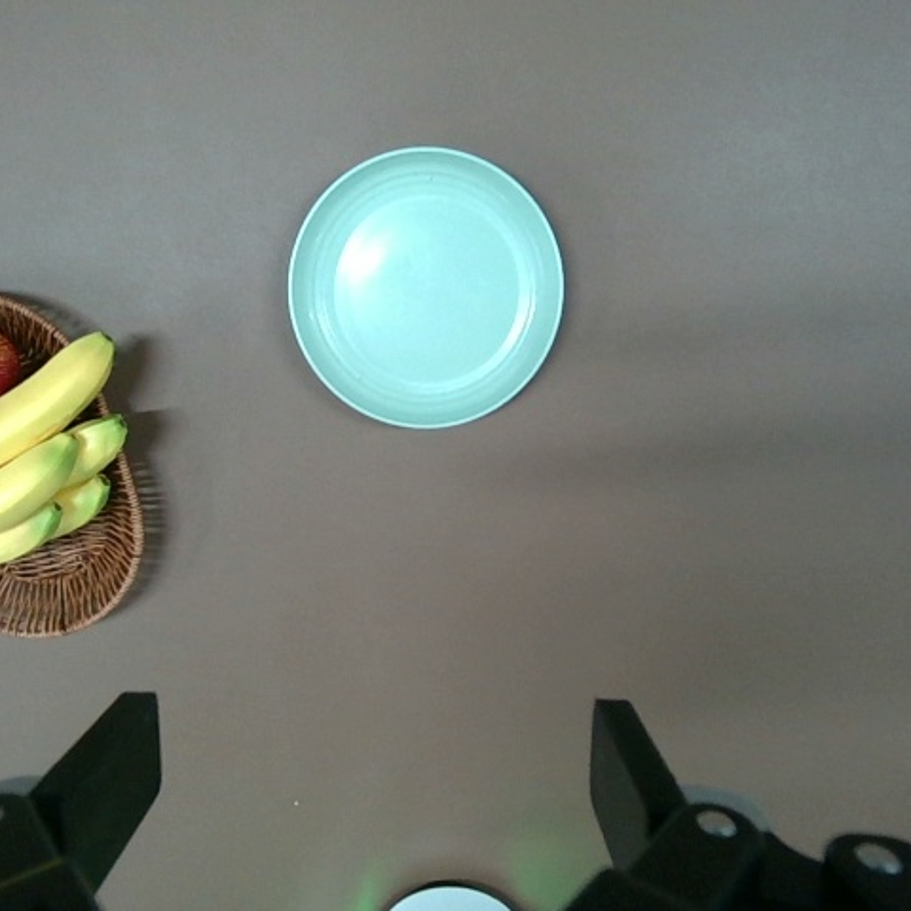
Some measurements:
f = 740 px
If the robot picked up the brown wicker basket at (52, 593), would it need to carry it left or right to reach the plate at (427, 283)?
Right

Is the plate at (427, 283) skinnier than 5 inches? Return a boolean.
False

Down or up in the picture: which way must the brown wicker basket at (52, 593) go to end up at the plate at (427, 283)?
Up

